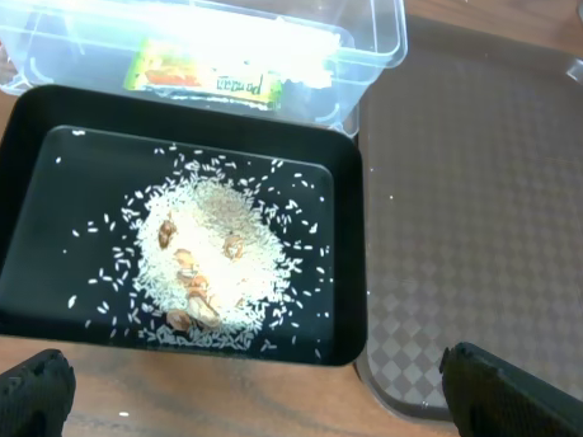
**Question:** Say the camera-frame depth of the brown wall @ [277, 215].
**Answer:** There isn't a brown wall in this view.

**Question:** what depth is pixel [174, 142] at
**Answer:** About 34.8 centimetres

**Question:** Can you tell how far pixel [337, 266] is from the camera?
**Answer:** About 34.1 centimetres

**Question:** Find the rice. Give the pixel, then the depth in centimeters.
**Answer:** [212, 248], 31.6 centimetres

